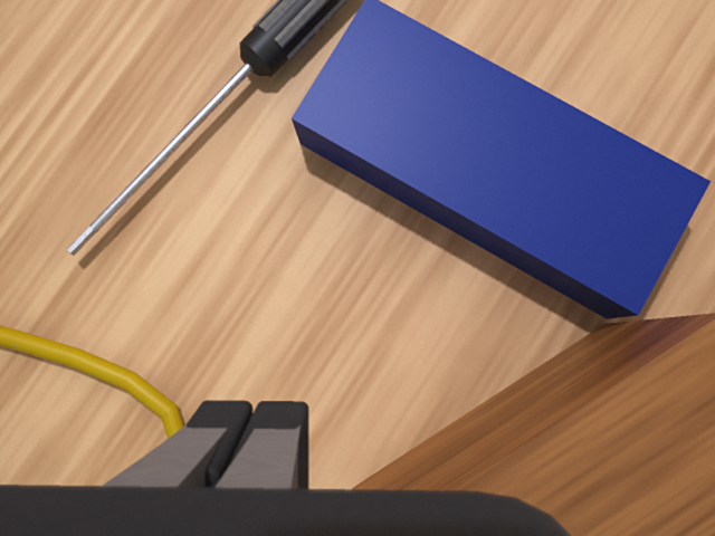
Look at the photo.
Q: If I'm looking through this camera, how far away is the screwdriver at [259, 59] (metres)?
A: 0.200 metres
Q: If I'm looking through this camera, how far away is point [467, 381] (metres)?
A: 0.200 metres
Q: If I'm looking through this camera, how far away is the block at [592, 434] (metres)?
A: 0.131 metres
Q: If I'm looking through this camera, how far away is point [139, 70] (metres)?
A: 0.214 metres
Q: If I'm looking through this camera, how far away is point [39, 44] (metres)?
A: 0.216 metres
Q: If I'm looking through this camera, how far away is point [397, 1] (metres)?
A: 0.216 metres
